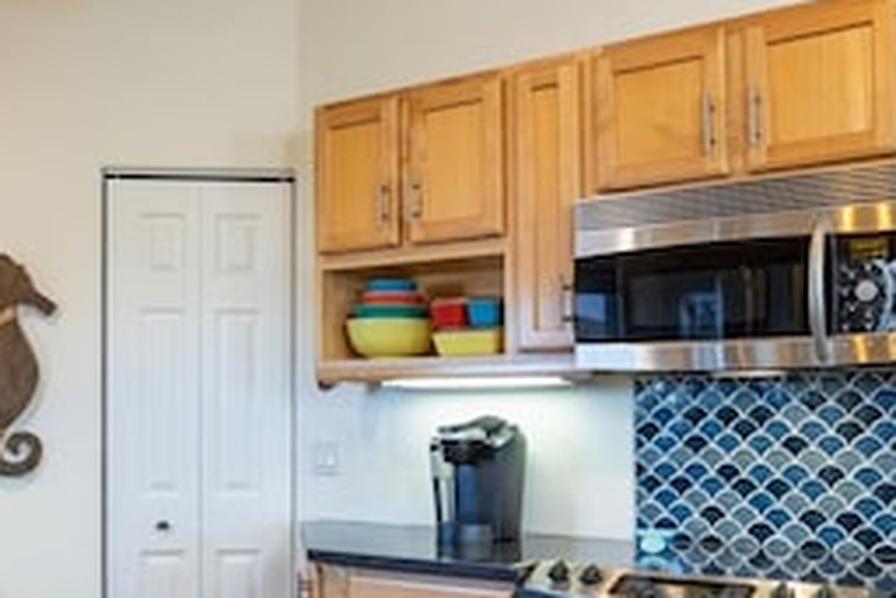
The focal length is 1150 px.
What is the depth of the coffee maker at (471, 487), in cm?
313.9
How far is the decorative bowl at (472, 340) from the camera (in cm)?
318.8
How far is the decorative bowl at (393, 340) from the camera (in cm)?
335.9
